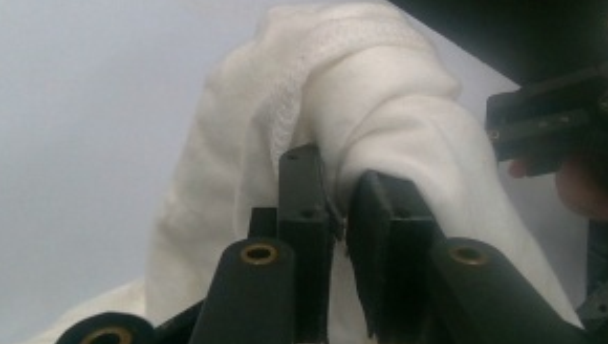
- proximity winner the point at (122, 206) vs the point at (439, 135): the point at (439, 135)
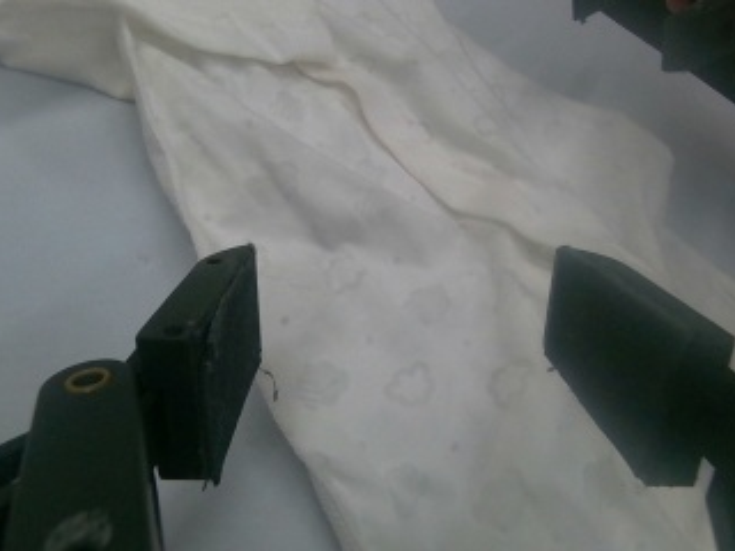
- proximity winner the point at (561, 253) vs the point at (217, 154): the point at (561, 253)
